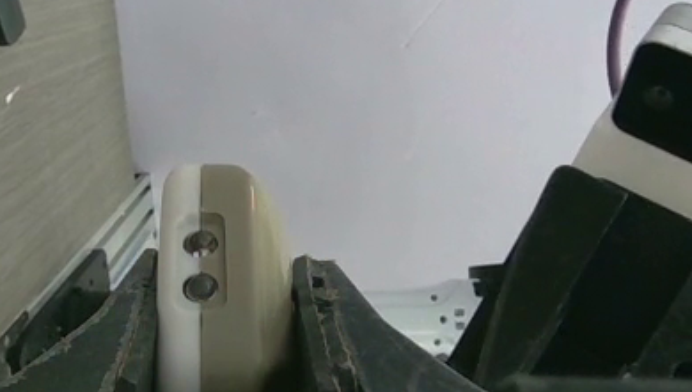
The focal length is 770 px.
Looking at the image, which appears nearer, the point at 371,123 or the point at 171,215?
the point at 171,215

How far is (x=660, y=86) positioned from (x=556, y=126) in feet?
2.11

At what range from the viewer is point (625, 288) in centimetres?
24.7

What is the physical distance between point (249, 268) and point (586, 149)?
0.18 meters

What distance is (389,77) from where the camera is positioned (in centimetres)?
85.0

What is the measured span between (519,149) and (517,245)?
0.65 metres

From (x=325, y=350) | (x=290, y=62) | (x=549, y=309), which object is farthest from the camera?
(x=290, y=62)

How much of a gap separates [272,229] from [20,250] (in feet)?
1.52

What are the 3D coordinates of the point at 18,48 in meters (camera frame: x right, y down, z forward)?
(-0.240, -0.108, 0.534)

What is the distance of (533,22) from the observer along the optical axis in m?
0.84

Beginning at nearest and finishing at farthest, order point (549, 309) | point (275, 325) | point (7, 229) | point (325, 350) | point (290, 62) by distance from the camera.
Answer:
point (325, 350), point (275, 325), point (549, 309), point (7, 229), point (290, 62)

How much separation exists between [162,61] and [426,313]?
1.376 ft

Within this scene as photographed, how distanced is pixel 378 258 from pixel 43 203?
44.2cm

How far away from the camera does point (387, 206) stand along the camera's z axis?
89.8 centimetres

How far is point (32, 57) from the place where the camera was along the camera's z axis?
563mm

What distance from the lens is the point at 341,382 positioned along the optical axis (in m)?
0.08

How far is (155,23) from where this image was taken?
2.679 ft

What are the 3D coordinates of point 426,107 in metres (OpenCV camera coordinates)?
(0.087, -0.099, 0.863)

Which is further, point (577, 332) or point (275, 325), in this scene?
point (577, 332)

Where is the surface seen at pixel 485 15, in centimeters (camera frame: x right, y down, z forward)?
(14.7, -19.4, 83.3)

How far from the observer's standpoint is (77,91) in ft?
2.16

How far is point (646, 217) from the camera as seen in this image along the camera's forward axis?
0.25 metres
